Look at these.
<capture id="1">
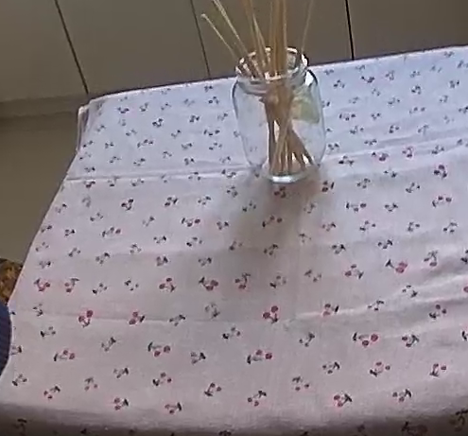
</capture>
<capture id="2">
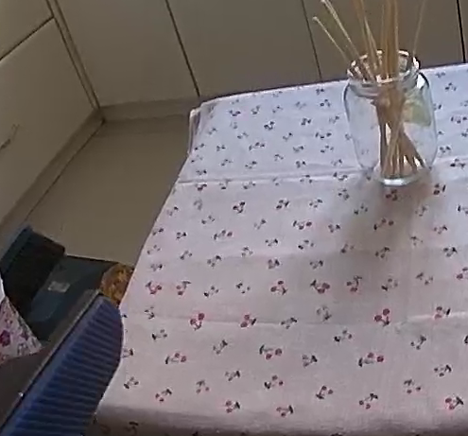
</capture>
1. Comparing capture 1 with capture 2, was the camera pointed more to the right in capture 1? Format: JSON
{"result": "yes"}
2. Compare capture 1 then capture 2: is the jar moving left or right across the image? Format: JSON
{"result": "right"}
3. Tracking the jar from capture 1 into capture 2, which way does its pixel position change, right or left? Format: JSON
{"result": "right"}
